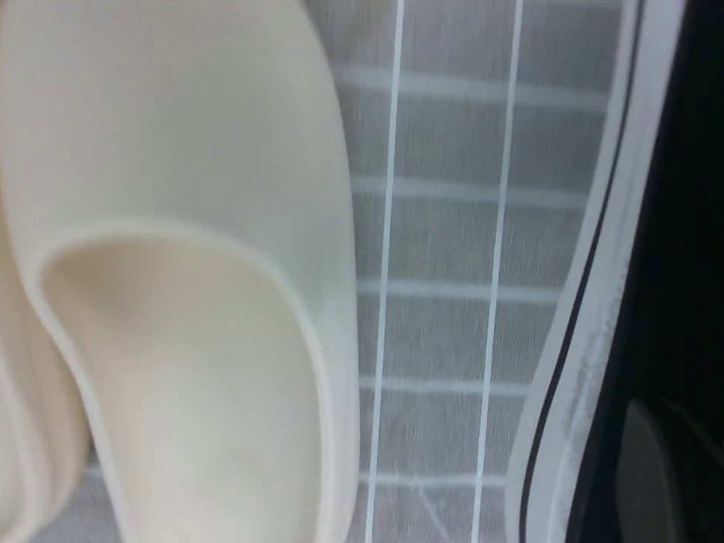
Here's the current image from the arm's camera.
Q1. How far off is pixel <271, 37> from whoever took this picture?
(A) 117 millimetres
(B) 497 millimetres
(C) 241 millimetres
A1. C

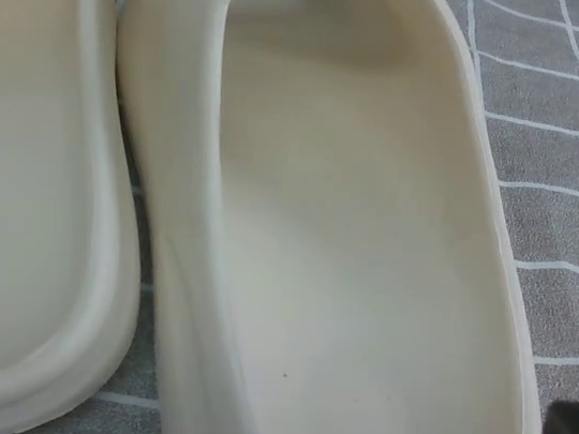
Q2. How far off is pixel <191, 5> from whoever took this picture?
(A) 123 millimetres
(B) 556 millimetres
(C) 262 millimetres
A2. C

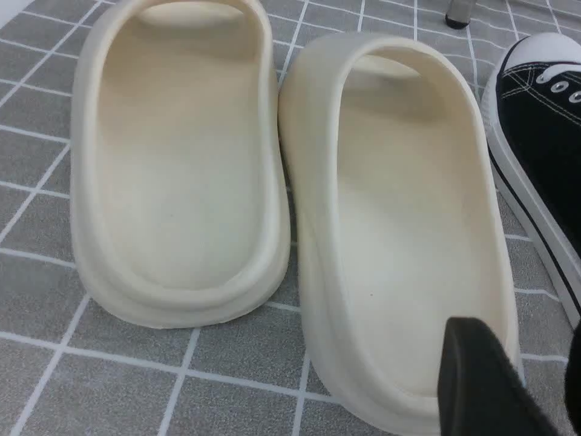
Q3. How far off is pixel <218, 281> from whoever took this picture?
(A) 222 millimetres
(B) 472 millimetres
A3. A

